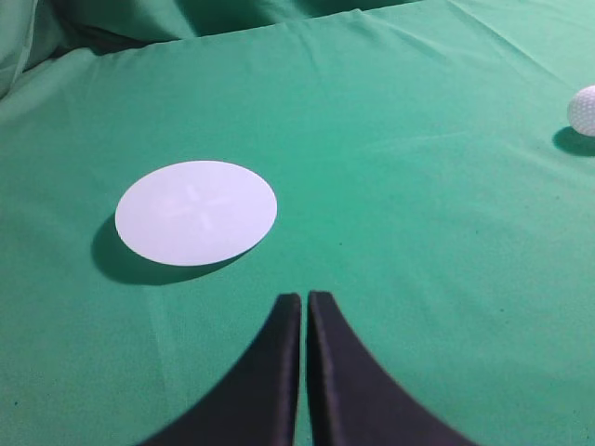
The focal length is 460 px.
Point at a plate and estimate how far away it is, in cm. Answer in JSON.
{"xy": [196, 212], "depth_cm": 34.1}
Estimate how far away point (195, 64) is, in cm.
57.5
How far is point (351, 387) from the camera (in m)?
0.076
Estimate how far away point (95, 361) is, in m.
0.258
